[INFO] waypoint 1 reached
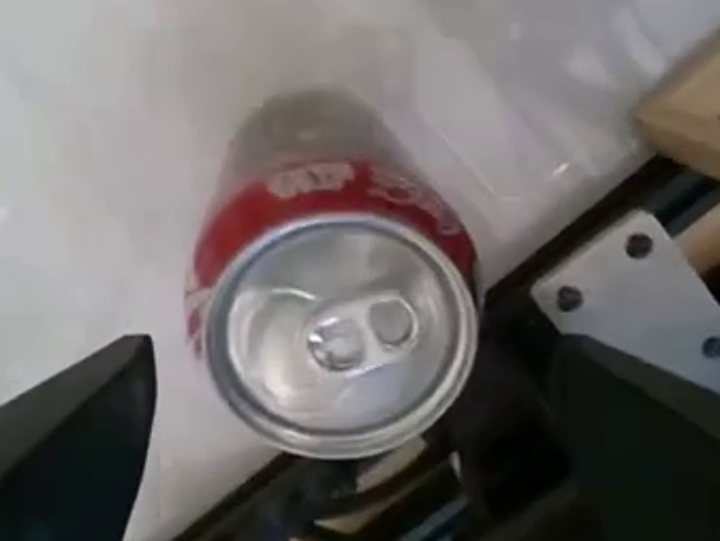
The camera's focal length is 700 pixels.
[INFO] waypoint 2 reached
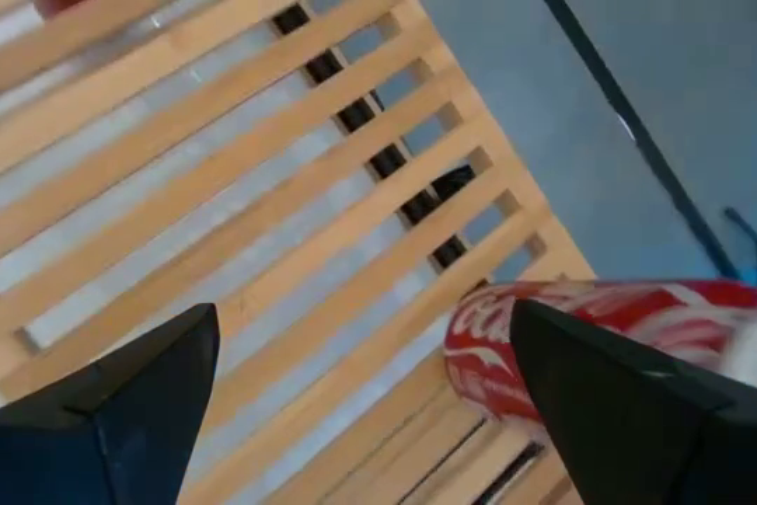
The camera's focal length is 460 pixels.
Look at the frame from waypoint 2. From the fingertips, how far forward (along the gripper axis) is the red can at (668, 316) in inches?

That'd be 1.0 inches.

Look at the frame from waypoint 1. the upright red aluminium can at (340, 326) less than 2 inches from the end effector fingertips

Yes.

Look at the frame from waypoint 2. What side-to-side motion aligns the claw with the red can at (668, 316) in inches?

About 3.6 inches to the right.

